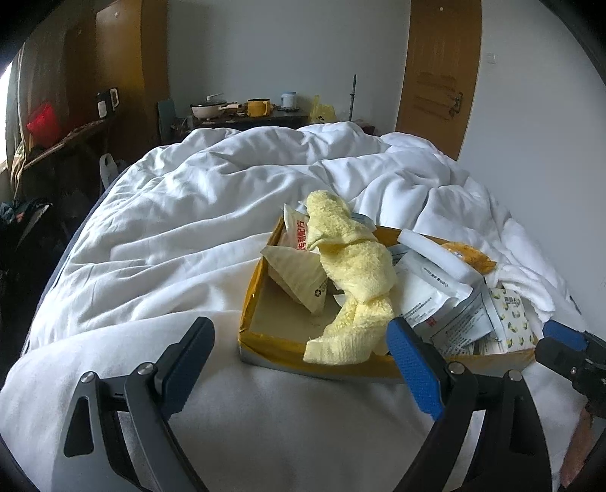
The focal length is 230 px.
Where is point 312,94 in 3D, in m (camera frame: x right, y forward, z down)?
(0.106, 1.873, -1.544)

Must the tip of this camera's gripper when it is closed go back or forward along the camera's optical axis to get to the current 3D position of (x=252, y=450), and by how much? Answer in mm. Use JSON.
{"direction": "back", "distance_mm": 56}

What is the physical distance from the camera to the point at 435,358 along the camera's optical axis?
0.243ft

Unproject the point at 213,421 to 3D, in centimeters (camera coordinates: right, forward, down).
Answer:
(-4.0, 8.0, 7.5)

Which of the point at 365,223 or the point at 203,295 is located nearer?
the point at 203,295

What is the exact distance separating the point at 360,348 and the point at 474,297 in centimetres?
13.2

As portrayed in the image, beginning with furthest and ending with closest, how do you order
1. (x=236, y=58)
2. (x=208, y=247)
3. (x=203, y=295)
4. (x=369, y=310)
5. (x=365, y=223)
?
(x=236, y=58) → (x=208, y=247) → (x=365, y=223) → (x=203, y=295) → (x=369, y=310)

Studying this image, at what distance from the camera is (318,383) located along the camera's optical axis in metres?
0.127

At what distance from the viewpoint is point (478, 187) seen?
539 mm

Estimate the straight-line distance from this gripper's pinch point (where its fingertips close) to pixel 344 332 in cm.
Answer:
2.6

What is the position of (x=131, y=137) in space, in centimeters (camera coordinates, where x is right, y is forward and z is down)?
(-137.2, 134.2, -94.6)

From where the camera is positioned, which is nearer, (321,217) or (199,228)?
(321,217)

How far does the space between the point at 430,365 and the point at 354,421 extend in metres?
0.076

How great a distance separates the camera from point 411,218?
0.345m

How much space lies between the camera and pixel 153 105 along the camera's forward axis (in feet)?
4.366

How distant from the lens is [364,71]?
172.3 centimetres

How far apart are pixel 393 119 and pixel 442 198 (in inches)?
91.18

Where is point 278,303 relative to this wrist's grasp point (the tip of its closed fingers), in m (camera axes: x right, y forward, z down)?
(-0.018, 0.055, 0.005)

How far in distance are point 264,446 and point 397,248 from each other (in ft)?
0.736

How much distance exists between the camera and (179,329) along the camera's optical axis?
0.120 metres

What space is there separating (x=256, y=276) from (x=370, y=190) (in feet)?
1.083

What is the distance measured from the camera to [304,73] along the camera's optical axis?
1709 millimetres

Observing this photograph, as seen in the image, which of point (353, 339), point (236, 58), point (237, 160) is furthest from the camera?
point (236, 58)

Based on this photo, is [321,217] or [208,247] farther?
[208,247]

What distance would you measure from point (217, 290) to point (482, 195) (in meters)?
0.685

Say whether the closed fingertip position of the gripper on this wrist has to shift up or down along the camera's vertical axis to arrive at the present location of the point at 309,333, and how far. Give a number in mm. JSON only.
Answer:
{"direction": "down", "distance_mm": 25}

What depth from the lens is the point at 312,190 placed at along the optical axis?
0.409 metres
